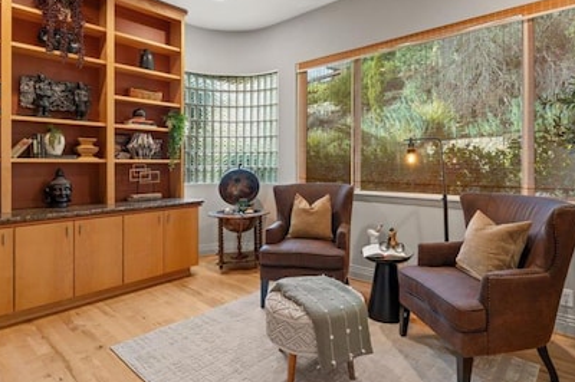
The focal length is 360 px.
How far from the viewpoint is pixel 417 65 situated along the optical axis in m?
3.26

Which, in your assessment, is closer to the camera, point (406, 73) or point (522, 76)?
point (522, 76)

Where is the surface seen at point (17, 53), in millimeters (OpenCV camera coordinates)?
(-2337, -1210, 3227)

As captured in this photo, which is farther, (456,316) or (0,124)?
(0,124)

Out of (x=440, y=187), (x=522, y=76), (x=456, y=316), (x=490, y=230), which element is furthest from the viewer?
(x=440, y=187)

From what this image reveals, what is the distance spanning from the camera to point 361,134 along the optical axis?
3.78 m

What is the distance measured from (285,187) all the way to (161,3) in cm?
240

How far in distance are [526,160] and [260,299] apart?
2.42 m

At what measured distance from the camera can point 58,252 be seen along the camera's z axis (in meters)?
3.05

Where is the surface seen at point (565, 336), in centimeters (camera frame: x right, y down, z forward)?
(198, 103, 253)

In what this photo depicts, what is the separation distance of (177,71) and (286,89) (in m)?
1.28

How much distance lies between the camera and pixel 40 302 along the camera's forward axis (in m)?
2.98

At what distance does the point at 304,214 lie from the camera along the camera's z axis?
336cm

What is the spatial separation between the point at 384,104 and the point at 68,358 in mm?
3239

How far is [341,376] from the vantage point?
6.96 feet

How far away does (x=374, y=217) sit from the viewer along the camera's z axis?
11.9 ft

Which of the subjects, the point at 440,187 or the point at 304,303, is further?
the point at 440,187

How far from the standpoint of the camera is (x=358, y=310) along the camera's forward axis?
6.67 ft

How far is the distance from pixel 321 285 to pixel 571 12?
2613mm

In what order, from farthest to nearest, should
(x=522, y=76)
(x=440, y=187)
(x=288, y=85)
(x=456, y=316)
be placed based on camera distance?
(x=288, y=85), (x=440, y=187), (x=522, y=76), (x=456, y=316)

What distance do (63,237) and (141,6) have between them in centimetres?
241

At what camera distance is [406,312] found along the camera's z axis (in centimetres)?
257

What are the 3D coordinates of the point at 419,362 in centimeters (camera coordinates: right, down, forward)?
(81, 104, 224)
